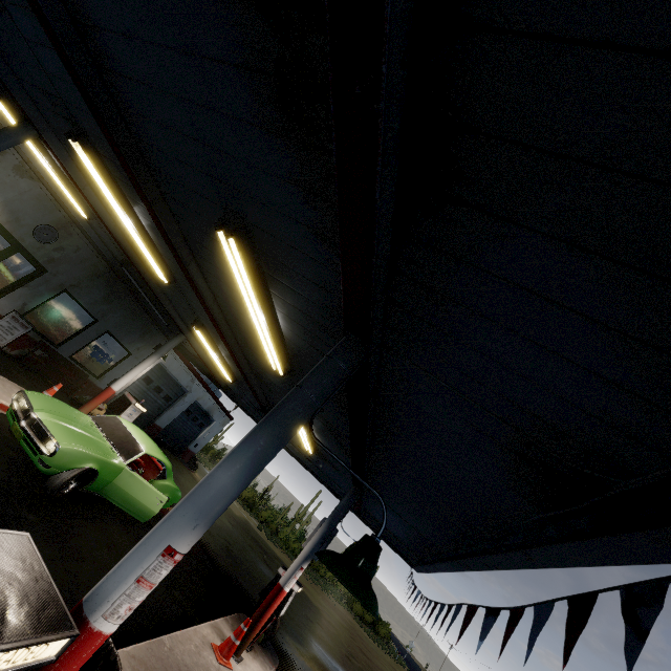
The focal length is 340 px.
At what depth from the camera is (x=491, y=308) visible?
202cm

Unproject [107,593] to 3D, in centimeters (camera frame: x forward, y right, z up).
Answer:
(200, -136, -154)

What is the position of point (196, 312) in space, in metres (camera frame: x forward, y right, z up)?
(8.25, -3.42, 0.55)

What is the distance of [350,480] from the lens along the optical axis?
9227mm

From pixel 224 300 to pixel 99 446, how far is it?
4322mm

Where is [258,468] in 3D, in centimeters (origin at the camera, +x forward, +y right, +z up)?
(247, -57, -98)

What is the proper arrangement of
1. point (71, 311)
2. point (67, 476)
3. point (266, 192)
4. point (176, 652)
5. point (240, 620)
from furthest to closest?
point (71, 311)
point (240, 620)
point (67, 476)
point (176, 652)
point (266, 192)

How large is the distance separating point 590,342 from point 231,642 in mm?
7808

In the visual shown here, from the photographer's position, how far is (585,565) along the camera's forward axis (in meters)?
2.71

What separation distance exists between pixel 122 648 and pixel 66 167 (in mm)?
8108

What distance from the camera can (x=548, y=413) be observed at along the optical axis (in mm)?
2281

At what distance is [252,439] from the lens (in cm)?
250

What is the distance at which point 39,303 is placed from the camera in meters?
10.8

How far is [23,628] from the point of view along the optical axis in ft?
4.48

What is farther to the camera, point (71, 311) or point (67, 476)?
point (71, 311)

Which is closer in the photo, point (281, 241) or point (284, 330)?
point (281, 241)

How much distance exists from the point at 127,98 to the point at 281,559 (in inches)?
1262

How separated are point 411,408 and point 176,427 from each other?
20.9 m

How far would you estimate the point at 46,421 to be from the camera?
616 cm

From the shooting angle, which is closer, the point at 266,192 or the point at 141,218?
the point at 266,192

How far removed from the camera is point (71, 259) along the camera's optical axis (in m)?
10.8

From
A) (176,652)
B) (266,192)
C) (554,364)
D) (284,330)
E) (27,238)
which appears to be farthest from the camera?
(27,238)

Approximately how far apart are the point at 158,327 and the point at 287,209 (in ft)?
45.2
